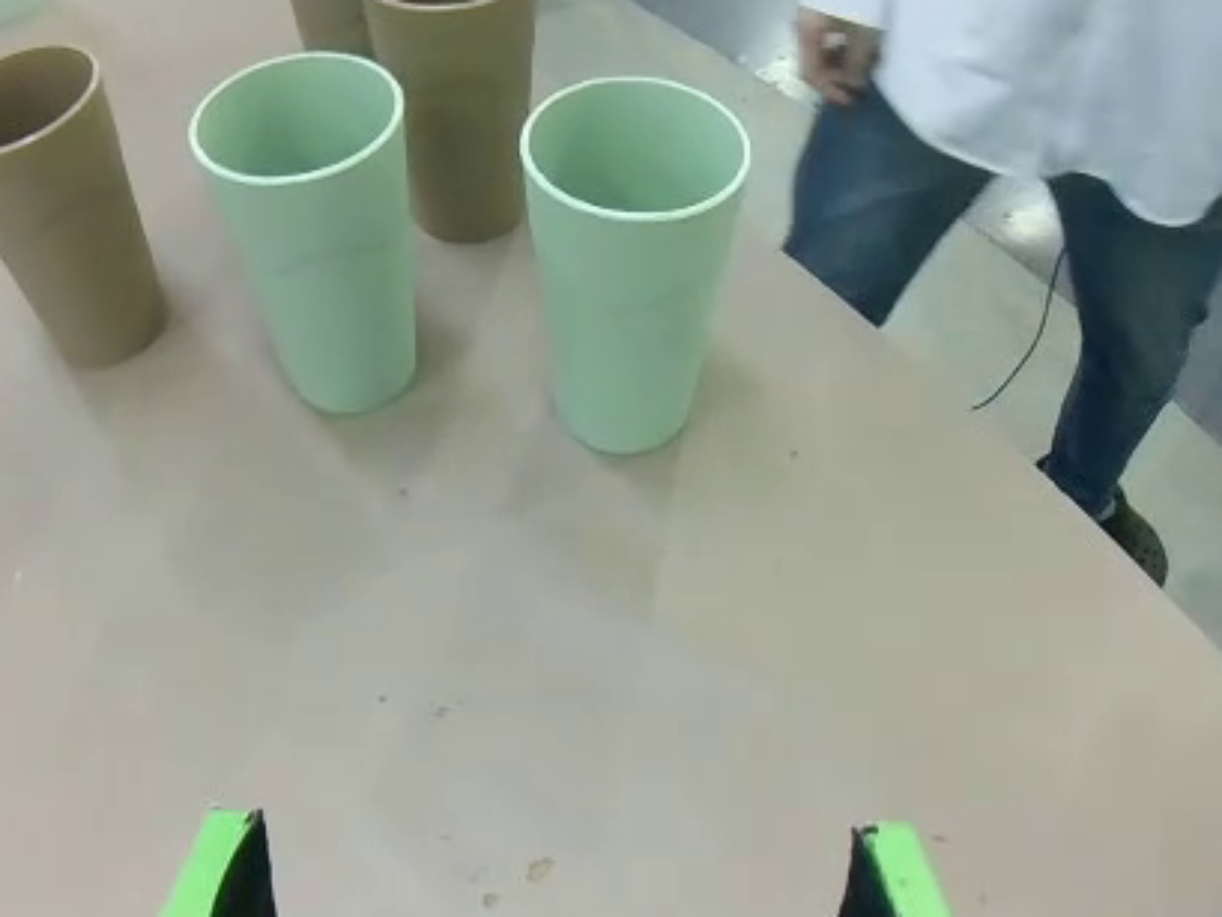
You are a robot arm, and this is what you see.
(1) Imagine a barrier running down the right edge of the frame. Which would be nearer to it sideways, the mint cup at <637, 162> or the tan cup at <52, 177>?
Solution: the mint cup
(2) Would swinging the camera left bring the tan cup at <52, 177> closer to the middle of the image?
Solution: yes
